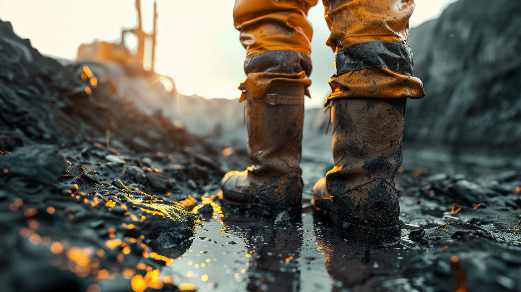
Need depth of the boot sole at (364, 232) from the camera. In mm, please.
Approx. 591 millimeters

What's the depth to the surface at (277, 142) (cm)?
Approx. 75.8 centimeters

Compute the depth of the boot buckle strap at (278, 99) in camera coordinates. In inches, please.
Approx. 28.9 inches

